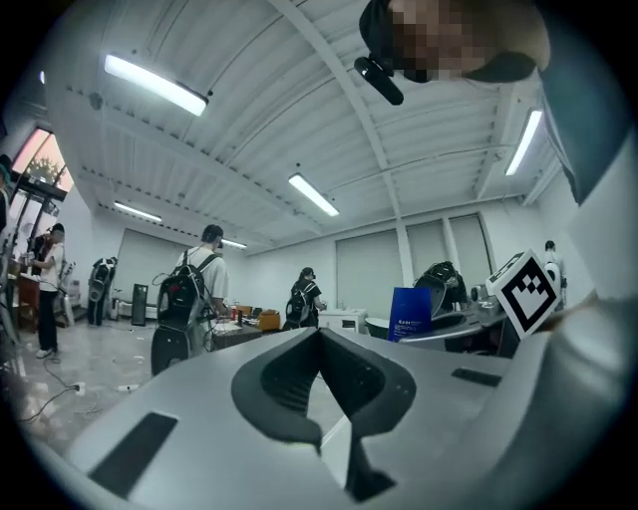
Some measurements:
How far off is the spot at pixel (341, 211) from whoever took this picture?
323 cm

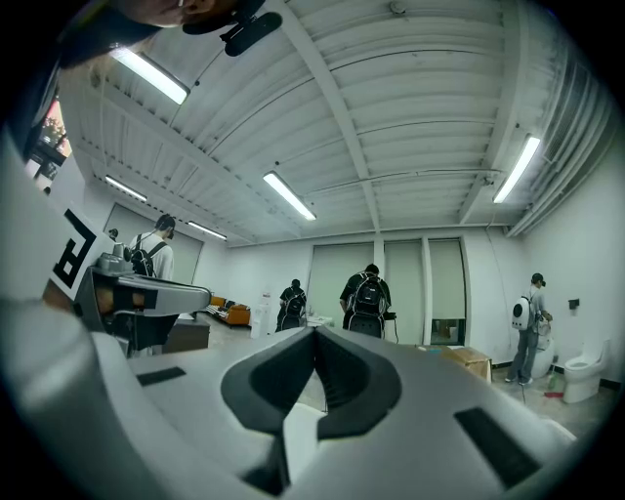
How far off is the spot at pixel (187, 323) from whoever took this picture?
108 cm

